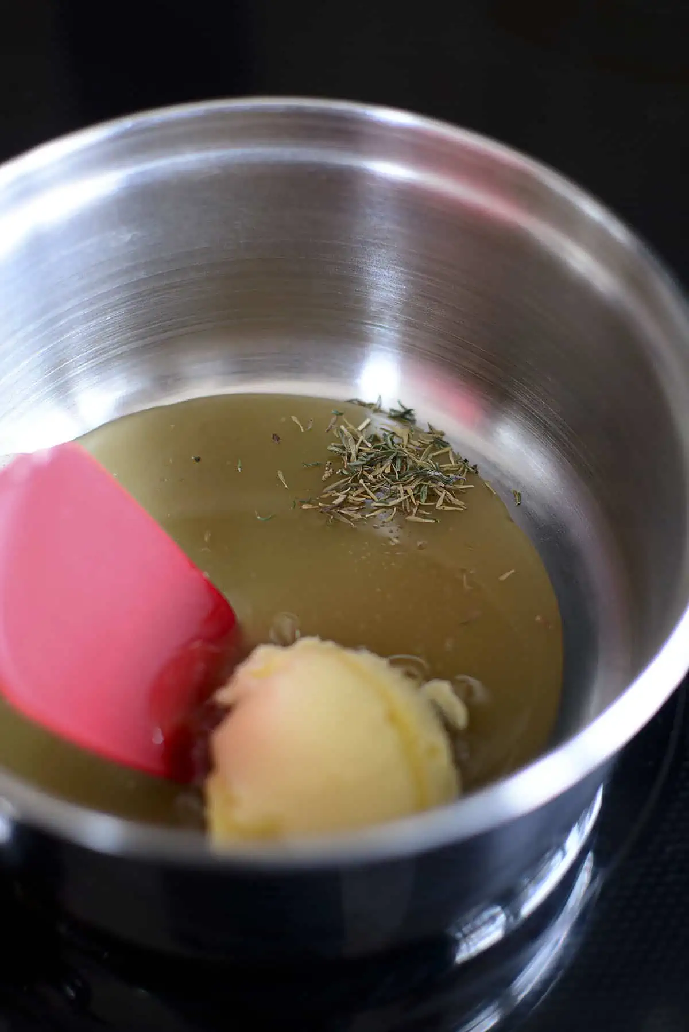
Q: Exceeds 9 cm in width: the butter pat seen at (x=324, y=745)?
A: no
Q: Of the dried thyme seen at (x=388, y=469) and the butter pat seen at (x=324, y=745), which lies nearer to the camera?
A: butter pat
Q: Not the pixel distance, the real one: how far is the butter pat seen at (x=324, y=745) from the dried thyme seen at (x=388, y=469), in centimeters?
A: 8.9
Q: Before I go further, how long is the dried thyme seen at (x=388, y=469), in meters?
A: 0.039
